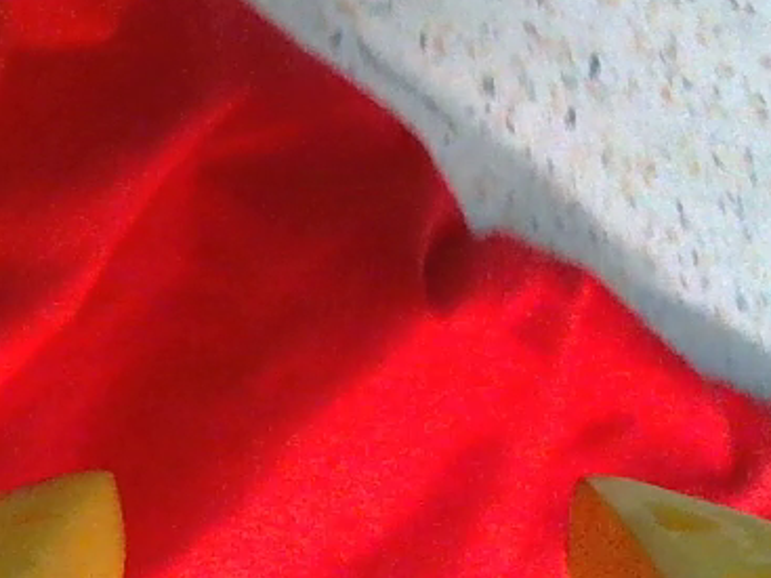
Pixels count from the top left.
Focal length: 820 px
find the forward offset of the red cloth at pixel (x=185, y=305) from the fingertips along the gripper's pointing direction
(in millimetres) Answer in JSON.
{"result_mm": 35}

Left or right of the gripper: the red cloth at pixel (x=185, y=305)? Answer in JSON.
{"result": "left"}

